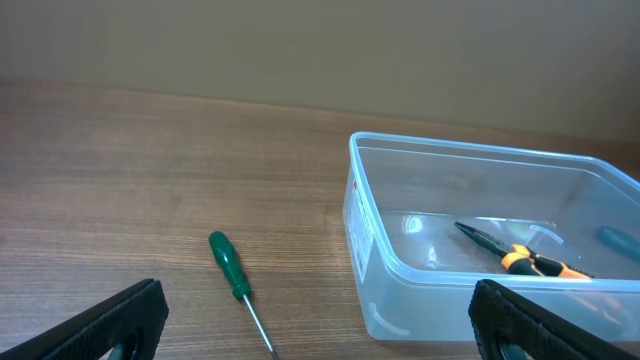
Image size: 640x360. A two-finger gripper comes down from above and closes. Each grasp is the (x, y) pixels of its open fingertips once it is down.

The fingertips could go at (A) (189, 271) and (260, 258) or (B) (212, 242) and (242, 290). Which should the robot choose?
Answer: A

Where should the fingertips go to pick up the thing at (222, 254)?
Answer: [[208, 276], [250, 262]]

